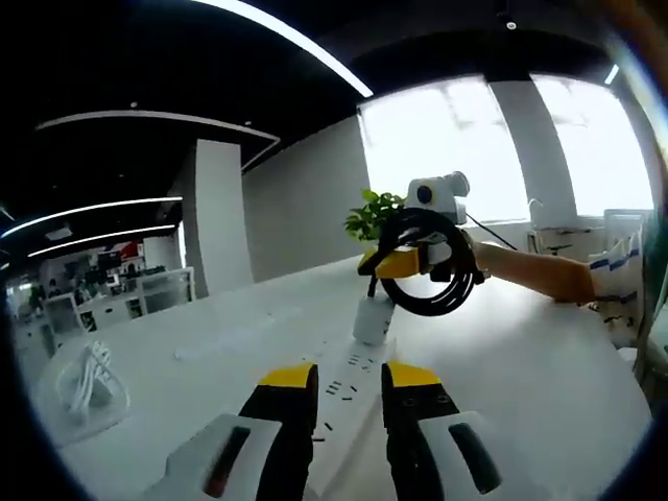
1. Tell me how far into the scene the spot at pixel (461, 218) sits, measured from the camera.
Around 24.9 centimeters
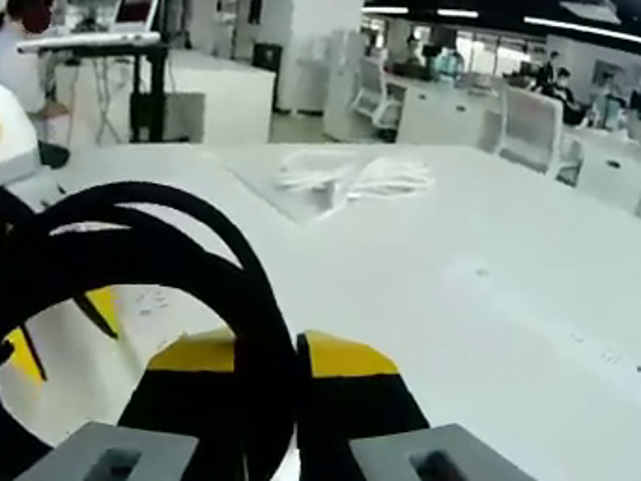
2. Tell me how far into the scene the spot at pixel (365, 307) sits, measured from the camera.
Around 32.6 centimeters
